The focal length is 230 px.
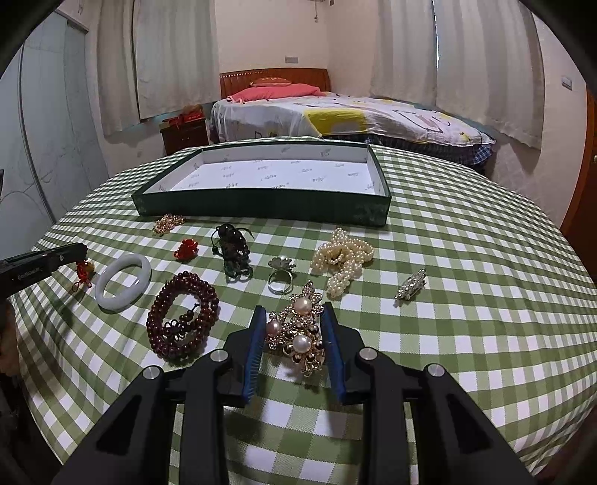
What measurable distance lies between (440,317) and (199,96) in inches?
105.15

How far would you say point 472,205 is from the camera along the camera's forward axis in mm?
261

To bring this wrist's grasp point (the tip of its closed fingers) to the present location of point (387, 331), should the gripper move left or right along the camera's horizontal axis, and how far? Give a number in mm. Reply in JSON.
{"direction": "right", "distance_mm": 61}

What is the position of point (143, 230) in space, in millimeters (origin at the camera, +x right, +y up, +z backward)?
(-191, 33, -249)

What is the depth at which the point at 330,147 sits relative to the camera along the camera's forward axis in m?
0.367

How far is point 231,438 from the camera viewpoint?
0.087 meters

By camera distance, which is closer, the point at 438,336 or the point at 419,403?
the point at 419,403

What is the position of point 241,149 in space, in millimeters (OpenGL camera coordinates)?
(-95, 203, -398)

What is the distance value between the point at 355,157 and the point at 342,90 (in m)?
2.648

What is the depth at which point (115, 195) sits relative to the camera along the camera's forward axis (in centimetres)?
38.1

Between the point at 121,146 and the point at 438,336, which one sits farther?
the point at 121,146

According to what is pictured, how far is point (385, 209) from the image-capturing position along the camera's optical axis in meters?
0.206

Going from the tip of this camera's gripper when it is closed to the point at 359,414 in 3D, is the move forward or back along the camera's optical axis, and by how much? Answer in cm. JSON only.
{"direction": "back", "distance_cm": 3.5}

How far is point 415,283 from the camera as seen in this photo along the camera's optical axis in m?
0.153

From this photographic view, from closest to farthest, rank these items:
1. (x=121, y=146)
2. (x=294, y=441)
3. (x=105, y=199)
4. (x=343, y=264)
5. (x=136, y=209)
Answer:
1. (x=294, y=441)
2. (x=343, y=264)
3. (x=136, y=209)
4. (x=105, y=199)
5. (x=121, y=146)

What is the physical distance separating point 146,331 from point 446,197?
15.41 inches

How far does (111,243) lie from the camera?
0.772 feet

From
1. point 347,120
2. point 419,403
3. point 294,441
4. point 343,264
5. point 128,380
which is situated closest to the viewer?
point 419,403

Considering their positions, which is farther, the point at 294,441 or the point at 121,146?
the point at 121,146

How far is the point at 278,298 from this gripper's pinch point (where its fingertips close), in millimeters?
35

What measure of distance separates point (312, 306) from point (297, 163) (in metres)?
0.310

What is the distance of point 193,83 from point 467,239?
8.720ft

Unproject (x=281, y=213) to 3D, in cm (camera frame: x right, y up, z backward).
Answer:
(-1.0, 4.4, -23.6)

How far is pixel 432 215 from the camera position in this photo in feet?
0.784

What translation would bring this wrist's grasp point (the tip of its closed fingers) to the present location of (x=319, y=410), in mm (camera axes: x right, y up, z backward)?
(13, -45, 30)

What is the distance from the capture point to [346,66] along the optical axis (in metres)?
1.937
